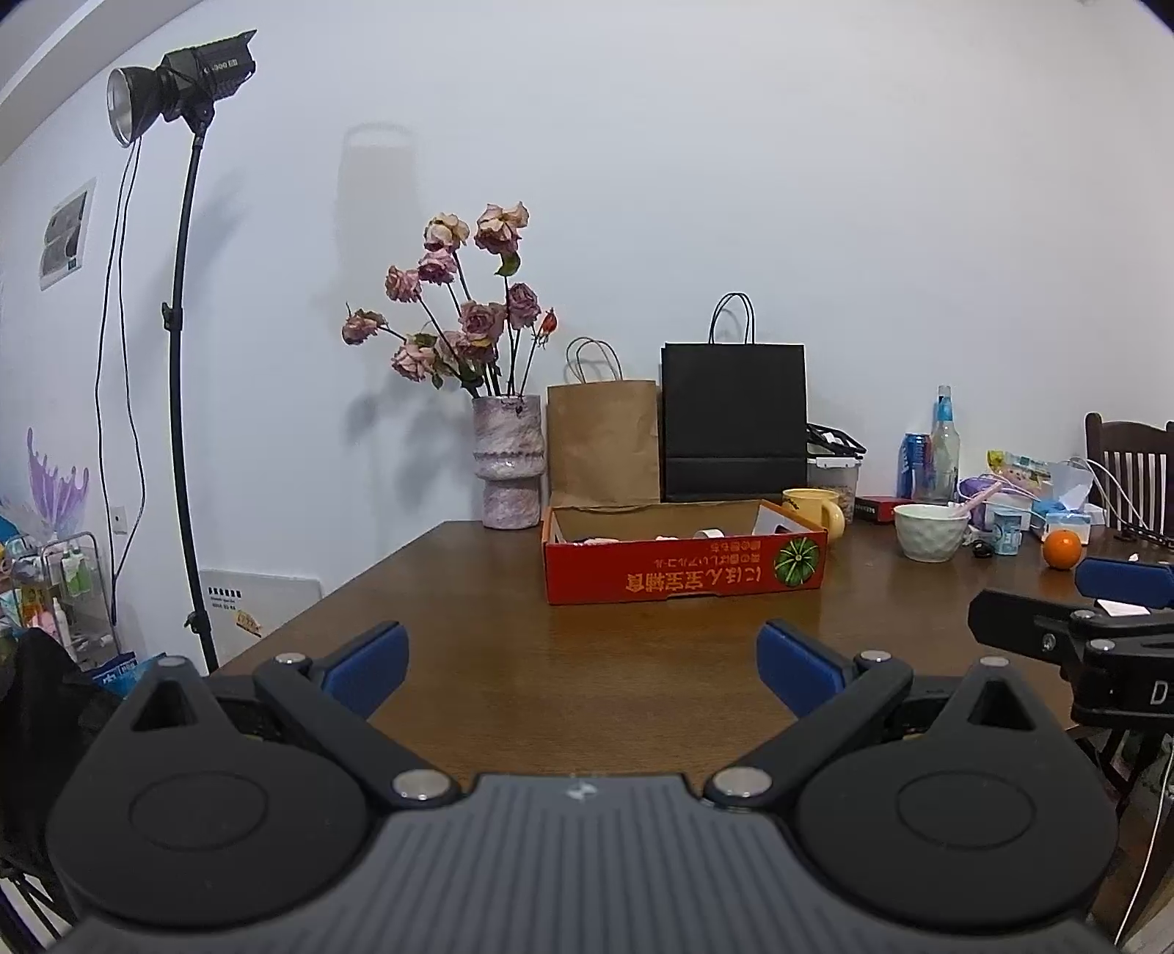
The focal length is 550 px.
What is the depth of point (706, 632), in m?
0.50
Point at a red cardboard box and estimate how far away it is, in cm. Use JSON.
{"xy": [687, 577], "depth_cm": 58.1}
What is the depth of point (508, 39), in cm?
92.6
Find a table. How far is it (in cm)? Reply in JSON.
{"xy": [588, 683], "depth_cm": 41.0}
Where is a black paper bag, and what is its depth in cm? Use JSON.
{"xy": [734, 423], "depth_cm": 90.4}
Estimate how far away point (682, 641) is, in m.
0.48
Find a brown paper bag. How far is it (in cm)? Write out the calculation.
Location: (604, 441)
Endpoints: (547, 423), (657, 420)
Apparent span = sqrt((657 - 547)^2 + (423 - 420)^2) = 110 px
Physical span ≈ 20.2 cm
Distance from the camera = focal length * physical span / apparent span = 550 * 20.2 / 110 = 101.0 cm
